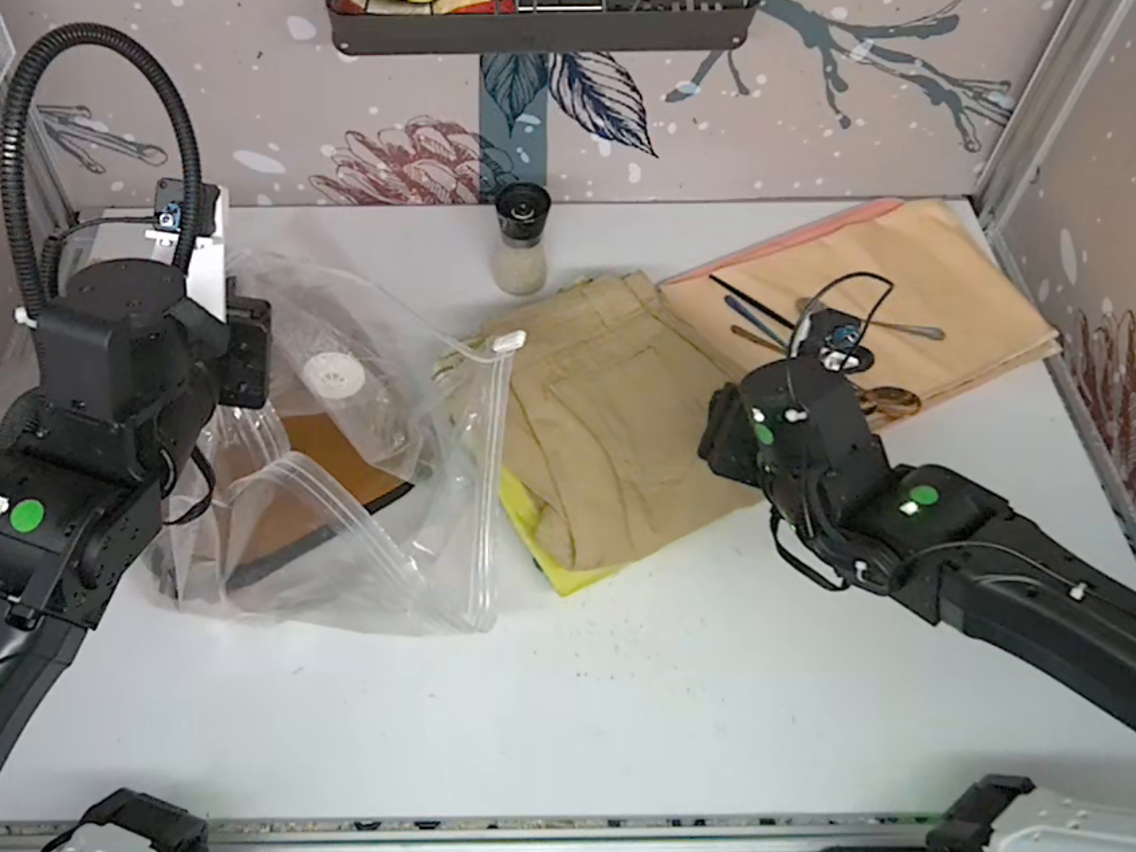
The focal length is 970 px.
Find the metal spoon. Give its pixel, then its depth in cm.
(926, 330), 112.0 cm
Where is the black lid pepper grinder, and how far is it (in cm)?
(522, 205), 107.8 cm
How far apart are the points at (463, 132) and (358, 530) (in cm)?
62.9
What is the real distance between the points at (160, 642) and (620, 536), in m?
0.426
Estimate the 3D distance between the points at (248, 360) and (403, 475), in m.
0.322
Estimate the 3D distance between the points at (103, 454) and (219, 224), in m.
0.160
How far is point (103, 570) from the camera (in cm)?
45.8
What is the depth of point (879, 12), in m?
1.110
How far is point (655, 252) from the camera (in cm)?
119.1
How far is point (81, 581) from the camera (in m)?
0.450
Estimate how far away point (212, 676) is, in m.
0.870
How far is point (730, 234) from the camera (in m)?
1.202
